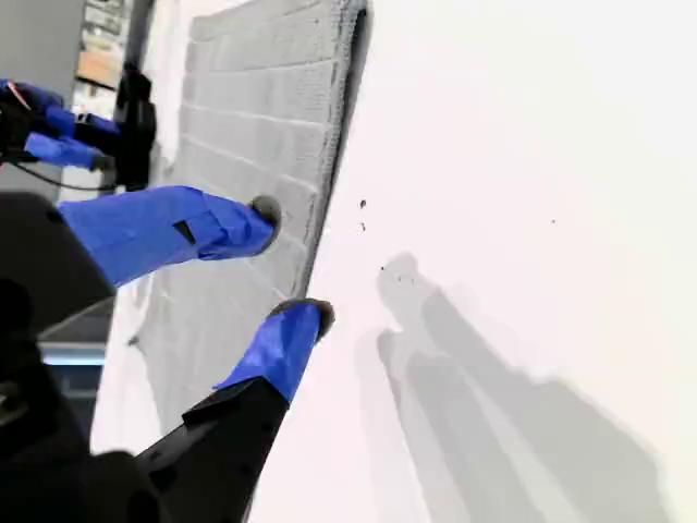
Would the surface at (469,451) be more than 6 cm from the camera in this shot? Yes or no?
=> yes
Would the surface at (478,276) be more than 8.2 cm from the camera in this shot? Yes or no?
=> yes
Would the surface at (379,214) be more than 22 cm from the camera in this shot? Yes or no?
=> no
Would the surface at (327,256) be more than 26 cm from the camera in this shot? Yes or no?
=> no
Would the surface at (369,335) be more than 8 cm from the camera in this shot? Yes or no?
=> yes
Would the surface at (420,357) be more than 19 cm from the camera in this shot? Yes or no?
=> no
